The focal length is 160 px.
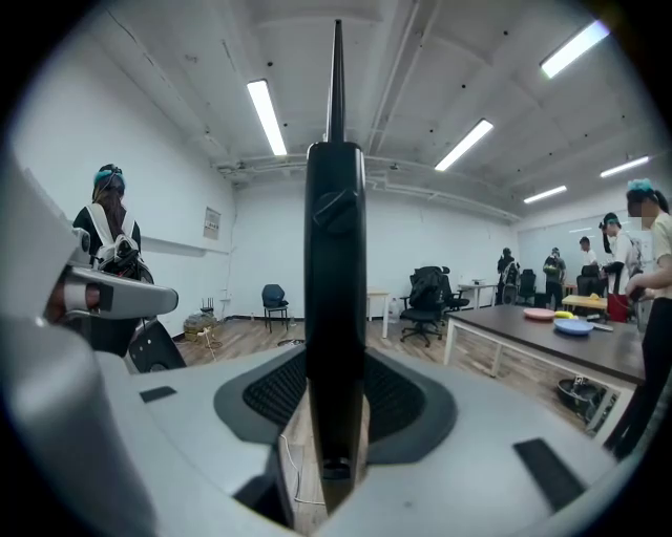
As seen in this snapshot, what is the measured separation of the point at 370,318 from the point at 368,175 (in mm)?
2876

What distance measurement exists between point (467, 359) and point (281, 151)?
11.800 ft

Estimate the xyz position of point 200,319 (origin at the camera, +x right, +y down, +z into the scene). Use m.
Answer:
(-2.214, 0.802, 1.994)

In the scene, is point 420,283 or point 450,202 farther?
point 450,202

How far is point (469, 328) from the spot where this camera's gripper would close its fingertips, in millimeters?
1166

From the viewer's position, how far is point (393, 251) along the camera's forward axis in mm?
3208

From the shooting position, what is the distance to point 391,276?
10.482ft

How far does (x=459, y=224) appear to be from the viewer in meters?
3.326

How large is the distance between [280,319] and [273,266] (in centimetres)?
110.0

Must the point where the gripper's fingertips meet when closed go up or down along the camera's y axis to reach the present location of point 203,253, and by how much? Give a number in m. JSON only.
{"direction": "up", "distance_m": 0.338}

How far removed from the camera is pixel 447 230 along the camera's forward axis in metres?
3.301

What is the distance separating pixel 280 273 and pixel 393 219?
262.5 centimetres

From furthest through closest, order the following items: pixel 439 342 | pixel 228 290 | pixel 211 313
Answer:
pixel 228 290, pixel 211 313, pixel 439 342

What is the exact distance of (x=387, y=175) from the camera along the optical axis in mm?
3033

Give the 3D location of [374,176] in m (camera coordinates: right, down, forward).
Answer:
(0.695, -1.803, 2.784)

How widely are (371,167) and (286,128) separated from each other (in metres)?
1.696

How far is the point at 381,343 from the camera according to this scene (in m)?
2.142

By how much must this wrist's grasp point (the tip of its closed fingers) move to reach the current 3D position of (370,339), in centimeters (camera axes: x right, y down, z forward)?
(49.4, 102.9, 219.7)

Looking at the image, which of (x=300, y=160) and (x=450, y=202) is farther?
(x=450, y=202)

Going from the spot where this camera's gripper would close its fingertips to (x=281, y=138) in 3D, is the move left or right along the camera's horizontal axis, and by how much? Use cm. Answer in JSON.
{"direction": "left", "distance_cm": 71.1}

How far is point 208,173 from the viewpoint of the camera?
6.875 feet

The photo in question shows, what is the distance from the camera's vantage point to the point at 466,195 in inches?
125.07

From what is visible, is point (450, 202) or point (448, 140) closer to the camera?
point (448, 140)

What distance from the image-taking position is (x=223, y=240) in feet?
9.073

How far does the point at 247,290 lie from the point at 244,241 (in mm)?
1034

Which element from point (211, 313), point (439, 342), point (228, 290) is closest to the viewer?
point (439, 342)

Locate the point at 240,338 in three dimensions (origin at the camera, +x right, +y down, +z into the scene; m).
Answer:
(-1.531, 1.085, 2.145)
